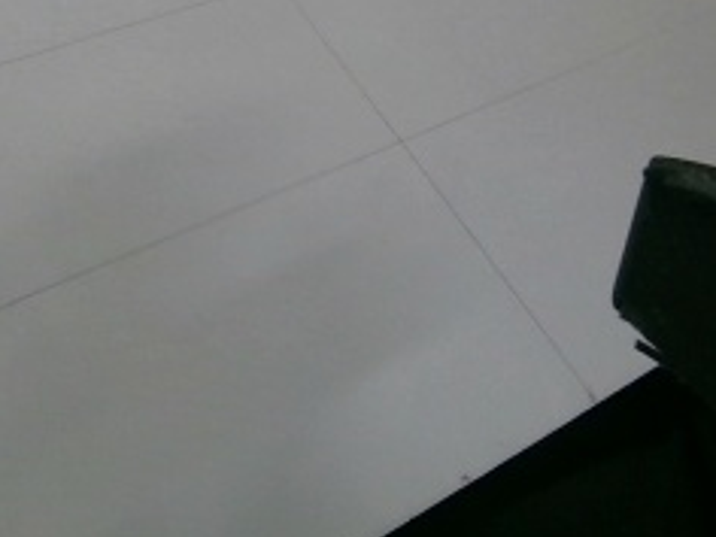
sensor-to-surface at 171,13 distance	25.1cm
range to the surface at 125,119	22.5cm
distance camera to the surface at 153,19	24.8cm
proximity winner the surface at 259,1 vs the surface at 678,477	the surface at 678,477
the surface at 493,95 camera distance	26.7cm
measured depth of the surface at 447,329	21.8cm
